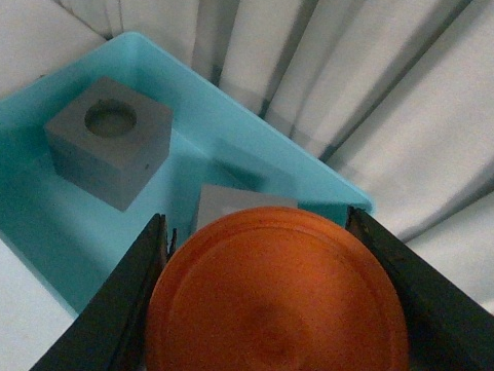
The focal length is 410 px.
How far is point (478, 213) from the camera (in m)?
0.343
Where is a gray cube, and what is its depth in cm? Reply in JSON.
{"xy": [109, 139], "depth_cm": 38.7}
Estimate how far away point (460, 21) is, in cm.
26.0
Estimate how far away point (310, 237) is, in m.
0.074
